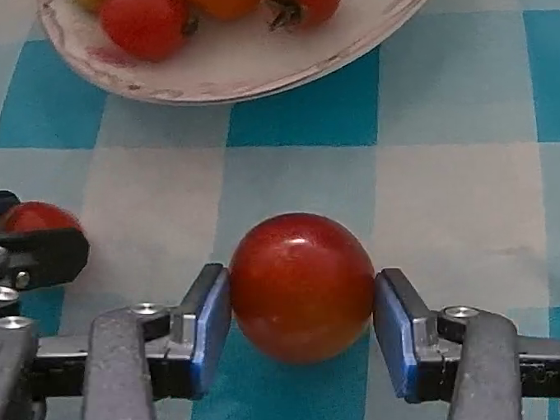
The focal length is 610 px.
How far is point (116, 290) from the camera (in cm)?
20.9
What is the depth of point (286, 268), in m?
0.14
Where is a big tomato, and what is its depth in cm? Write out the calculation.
Location: (302, 287)
Endpoints: (299, 212), (307, 363)
Size in pixels = √((307 − 299)² + (363 − 212)²) = 151 px
Actual size ≈ 3.7 cm
Depth = focal length × actual size / size in pixels = 610 × 3.7 / 151 = 14.9 cm
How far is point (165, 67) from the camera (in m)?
0.23
